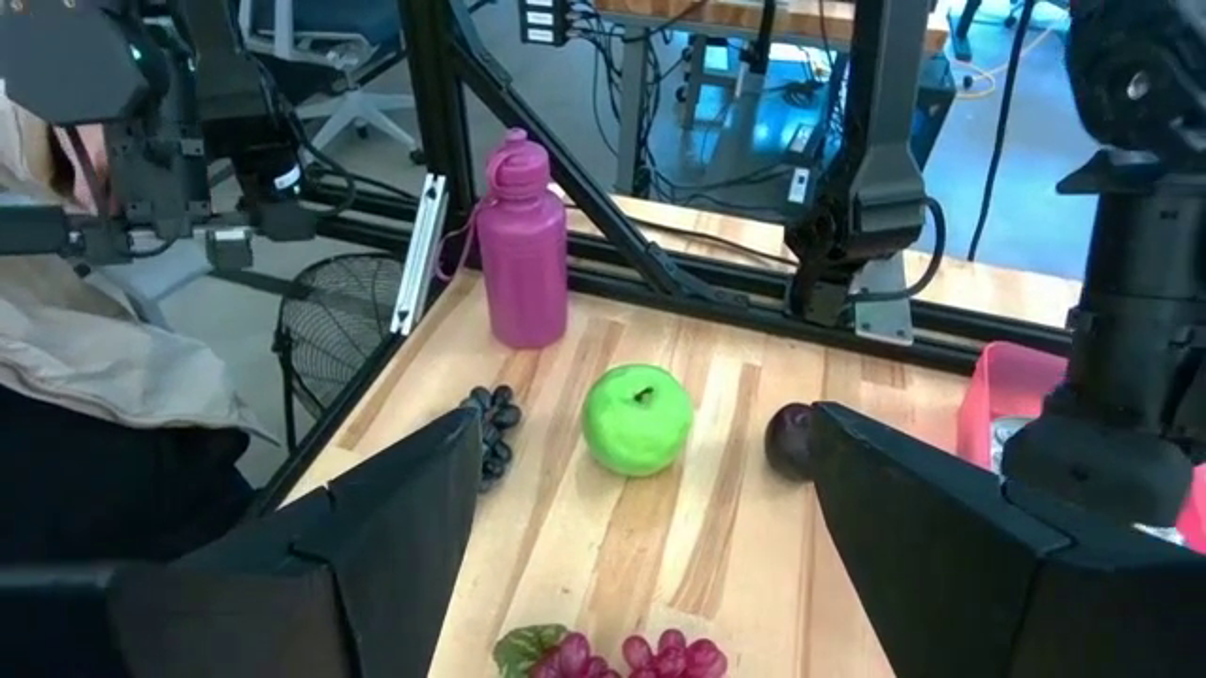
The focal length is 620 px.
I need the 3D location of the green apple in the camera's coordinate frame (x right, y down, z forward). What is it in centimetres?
(2.7, 5.4, 42.8)

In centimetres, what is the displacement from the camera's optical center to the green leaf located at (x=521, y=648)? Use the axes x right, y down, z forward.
(-4.4, 17.5, 33.9)

